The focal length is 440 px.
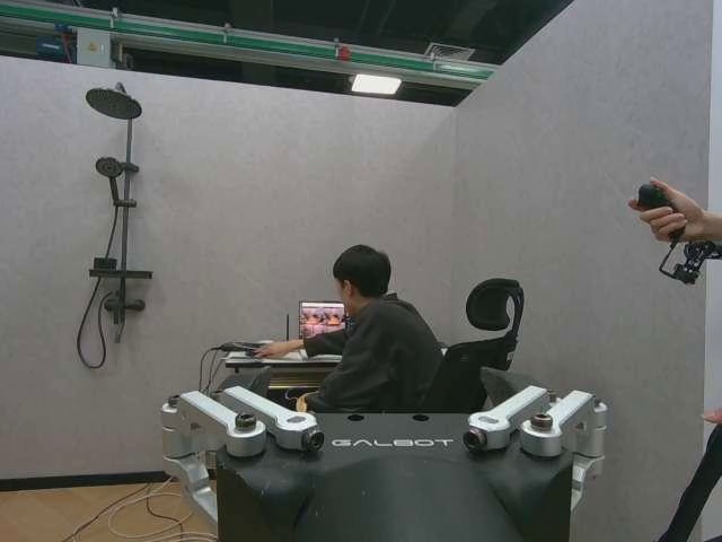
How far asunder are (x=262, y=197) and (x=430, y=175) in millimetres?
981

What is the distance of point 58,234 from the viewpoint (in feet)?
7.26

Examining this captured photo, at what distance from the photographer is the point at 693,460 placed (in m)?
1.11

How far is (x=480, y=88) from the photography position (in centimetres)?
229.8

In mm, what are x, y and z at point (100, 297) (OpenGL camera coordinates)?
(-1308, -128, -2246)

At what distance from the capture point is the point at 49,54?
3565 mm

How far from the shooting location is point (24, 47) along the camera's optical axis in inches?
158.13

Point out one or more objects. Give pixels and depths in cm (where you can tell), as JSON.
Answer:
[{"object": "wall-mounted shower", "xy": [122, 226], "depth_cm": 227.1}, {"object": "desk", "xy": [265, 359]}]

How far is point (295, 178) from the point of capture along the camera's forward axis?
244.8cm

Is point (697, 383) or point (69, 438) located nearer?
point (697, 383)

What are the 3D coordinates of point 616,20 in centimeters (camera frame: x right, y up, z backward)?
(83.7, 81.0, -141.1)

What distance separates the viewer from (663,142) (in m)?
1.23

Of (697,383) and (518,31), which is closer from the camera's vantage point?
(697,383)

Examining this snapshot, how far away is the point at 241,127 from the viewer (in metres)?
2.39

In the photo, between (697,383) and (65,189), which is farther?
(65,189)

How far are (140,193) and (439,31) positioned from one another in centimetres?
381.2

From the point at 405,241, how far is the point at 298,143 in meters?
0.82

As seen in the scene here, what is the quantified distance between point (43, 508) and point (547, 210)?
102.50 inches
